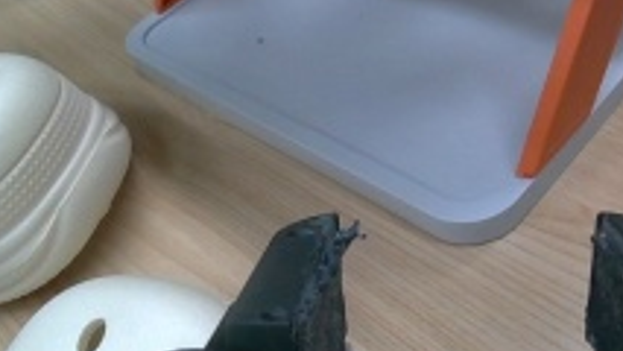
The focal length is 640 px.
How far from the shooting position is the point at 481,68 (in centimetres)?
26.0

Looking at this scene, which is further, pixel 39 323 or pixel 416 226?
pixel 416 226

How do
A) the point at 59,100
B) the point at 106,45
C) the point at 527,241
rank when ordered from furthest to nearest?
the point at 106,45 → the point at 59,100 → the point at 527,241

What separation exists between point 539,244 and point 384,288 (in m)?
0.055

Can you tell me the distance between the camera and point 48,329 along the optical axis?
16.4 cm

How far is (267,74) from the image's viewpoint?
0.305 m

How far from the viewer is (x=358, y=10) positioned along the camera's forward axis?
31.7 cm

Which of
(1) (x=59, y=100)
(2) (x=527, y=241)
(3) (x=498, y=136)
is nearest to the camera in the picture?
(2) (x=527, y=241)

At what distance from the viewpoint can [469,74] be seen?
260mm

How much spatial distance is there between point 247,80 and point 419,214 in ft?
0.400

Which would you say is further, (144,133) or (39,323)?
(144,133)

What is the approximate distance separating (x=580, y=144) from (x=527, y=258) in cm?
5.2

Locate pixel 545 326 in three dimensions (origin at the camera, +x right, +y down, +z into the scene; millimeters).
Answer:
(73, 47, 187)

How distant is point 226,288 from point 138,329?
0.086 metres

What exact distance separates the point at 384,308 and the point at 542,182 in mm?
71

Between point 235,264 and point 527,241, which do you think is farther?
point 235,264

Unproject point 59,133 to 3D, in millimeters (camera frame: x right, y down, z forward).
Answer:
(-91, -15, 255)

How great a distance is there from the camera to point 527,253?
206 mm

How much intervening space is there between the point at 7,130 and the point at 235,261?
89mm

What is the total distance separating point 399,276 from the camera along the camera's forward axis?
0.714ft

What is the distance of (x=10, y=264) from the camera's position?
250 millimetres

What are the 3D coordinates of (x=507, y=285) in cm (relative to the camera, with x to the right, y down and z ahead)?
(6.5, 3.6, 20.1)

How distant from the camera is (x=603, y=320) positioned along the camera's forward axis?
0.089 m
